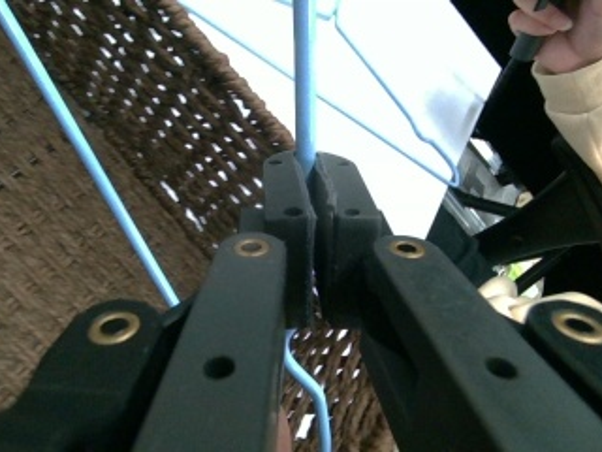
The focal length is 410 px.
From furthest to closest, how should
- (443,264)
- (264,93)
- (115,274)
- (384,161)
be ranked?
(384,161) → (264,93) → (115,274) → (443,264)

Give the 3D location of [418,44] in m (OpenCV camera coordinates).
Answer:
(0.143, -0.222, 0.502)

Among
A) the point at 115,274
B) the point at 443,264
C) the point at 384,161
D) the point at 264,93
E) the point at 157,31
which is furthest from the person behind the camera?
the point at 384,161

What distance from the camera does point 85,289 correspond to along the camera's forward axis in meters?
0.210

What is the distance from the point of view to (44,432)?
4.0cm

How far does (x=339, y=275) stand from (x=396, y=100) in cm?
39.2

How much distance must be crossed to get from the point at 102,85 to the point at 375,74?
0.299 m

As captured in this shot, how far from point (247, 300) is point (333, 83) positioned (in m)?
0.361

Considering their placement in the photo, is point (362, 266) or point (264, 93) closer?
point (362, 266)

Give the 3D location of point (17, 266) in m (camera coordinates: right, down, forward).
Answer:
(-0.142, 0.020, 0.195)

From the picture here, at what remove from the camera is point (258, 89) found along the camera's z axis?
33.1cm

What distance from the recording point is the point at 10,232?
0.646 feet

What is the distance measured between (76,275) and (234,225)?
0.288 feet

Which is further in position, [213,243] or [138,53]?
[213,243]

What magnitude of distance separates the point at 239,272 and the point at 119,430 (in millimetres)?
30

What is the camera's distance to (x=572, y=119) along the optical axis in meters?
0.479

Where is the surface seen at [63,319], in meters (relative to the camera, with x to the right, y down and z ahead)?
(-0.121, 0.048, 0.200)

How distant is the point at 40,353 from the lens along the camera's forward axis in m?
0.191

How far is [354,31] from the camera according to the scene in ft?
1.426

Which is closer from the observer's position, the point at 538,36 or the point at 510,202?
the point at 538,36

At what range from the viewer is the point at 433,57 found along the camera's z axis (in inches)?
20.28

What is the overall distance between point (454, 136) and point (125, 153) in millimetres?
384

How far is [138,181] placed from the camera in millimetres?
243
